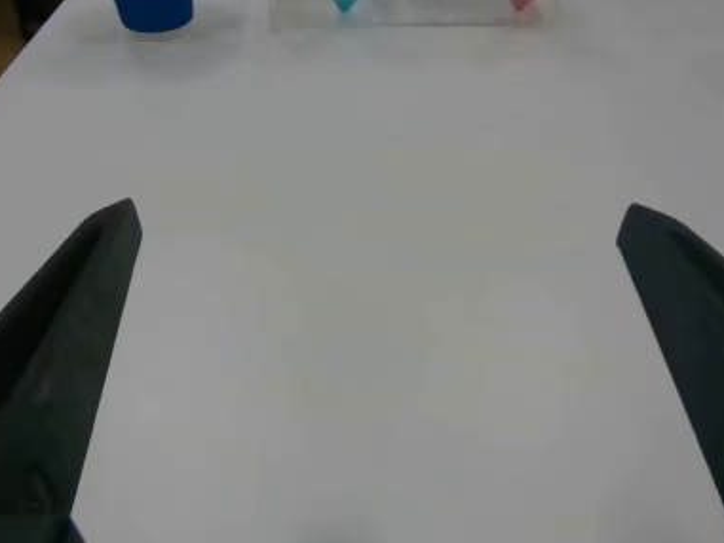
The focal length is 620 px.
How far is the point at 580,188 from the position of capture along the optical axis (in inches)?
14.18

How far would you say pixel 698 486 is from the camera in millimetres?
235

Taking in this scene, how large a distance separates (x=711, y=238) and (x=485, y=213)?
11.8cm

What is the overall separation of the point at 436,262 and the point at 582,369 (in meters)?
0.085

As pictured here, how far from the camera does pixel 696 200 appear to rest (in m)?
0.354

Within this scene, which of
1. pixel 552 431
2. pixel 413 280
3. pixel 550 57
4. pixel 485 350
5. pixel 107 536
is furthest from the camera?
pixel 550 57

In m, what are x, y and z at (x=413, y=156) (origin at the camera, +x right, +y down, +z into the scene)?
(0.031, -0.071, 0.378)

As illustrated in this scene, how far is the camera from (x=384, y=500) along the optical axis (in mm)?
227

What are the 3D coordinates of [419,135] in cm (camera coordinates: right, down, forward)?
(3.6, -8.7, 39.3)

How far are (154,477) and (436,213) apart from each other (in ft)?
0.641

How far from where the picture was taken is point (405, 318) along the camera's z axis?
28.8cm

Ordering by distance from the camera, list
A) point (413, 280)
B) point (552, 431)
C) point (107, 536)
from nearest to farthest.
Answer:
point (107, 536) < point (552, 431) < point (413, 280)

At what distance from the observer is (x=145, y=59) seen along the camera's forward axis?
459 mm

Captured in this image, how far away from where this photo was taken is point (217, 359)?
0.268m

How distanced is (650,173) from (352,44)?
0.800 ft

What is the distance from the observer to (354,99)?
422 mm

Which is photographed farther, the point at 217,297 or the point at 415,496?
the point at 217,297

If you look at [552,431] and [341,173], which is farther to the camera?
[341,173]

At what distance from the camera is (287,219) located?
33.4 cm

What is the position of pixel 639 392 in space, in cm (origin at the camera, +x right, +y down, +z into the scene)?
(11.6, 5.0, 26.4)

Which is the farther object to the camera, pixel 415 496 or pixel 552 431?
pixel 552 431

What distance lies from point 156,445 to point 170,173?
6.99 inches

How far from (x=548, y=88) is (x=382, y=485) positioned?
1.059ft
